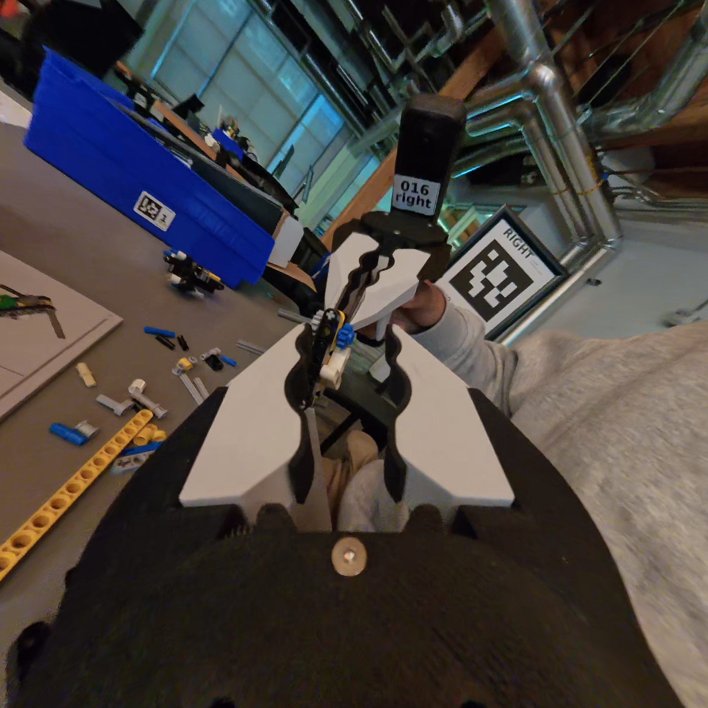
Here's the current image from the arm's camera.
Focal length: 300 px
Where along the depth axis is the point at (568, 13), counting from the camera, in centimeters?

Around 226.3 centimeters.

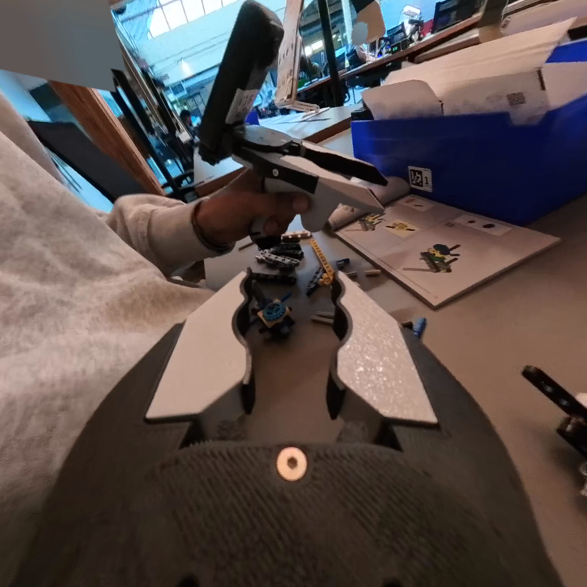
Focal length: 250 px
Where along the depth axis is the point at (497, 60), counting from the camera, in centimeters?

Around 19.2 centimeters.

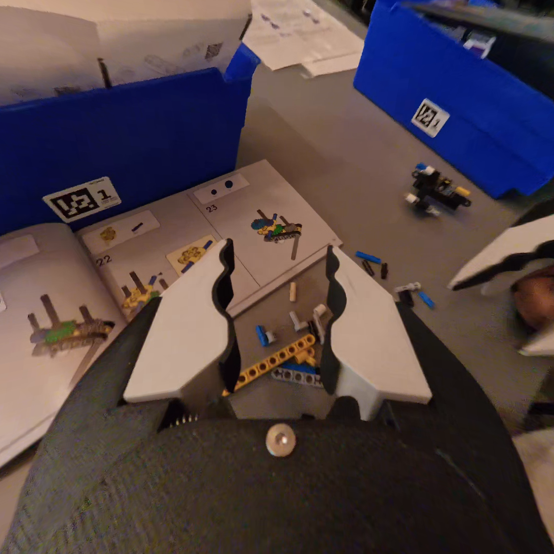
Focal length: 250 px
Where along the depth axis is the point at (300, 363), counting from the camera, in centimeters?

Around 18.9 centimeters.

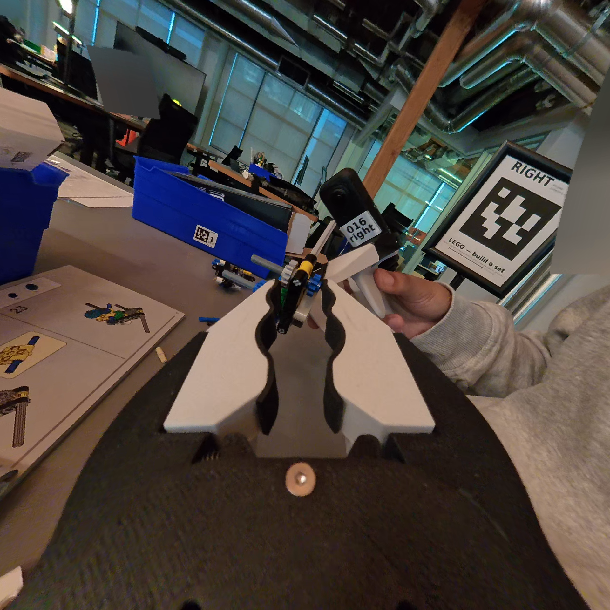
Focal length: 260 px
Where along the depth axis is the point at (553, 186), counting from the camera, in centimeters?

Around 60.6 centimeters.

